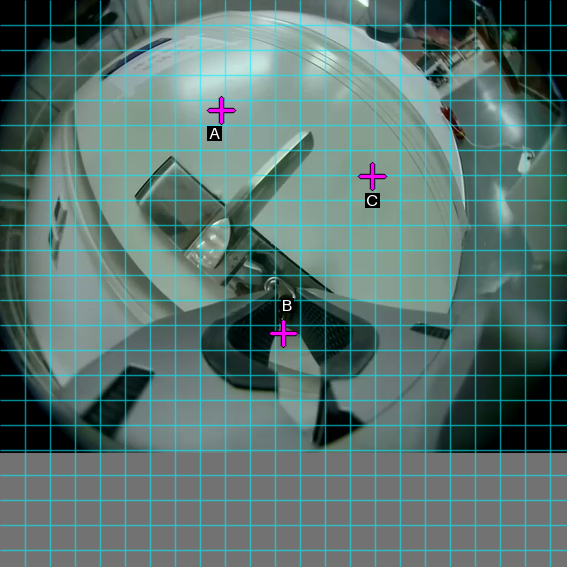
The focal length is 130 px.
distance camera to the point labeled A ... 15.3 centimetres.
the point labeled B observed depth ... 13.6 centimetres.
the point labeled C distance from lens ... 21.7 centimetres.
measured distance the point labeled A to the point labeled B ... 31.8 centimetres.
